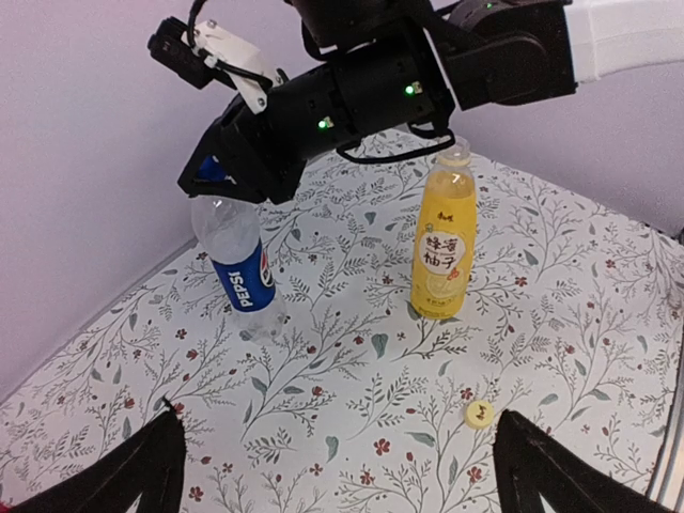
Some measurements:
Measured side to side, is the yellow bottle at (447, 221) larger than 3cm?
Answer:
yes
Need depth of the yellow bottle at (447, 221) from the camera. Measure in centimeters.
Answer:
32.1
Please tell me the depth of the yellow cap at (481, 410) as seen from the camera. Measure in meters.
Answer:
0.325
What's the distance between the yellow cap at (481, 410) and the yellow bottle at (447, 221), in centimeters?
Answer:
19.3
